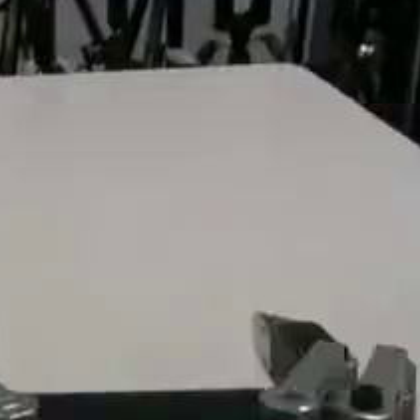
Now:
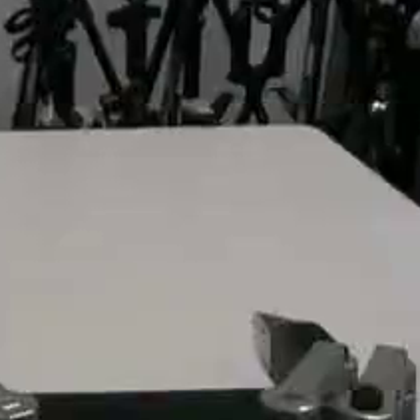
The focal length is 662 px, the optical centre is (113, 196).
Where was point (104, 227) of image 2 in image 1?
[89, 172]
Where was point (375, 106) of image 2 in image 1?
[362, 51]
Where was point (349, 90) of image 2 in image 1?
[336, 37]
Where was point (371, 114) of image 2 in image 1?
[358, 61]
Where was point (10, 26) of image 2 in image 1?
out of view
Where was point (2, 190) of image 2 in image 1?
out of view
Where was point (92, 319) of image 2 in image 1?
[78, 263]
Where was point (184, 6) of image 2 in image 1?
out of view
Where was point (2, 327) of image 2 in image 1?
out of view
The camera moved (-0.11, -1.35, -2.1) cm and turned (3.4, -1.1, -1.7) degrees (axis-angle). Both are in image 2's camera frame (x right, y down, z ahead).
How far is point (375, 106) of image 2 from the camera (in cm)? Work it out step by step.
In image 1: (362, 51)
Lens distortion: small
Corrected for the turn = (362, 51) rotated by (-3.4, 1.1, 1.7) degrees = (377, 98)
Parallax in y = 98 - 106 = -8 px, too small to triangulate
Depth by eye: about 121.6 cm
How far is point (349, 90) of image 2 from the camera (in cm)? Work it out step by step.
In image 1: (336, 37)
Lens distortion: small
Corrected for the turn = (336, 37) rotated by (-3.4, 1.1, 1.7) degrees = (351, 84)
Parallax in y = 84 - 90 = -6 px, too small to triangulate
Depth by eye: about 127.0 cm
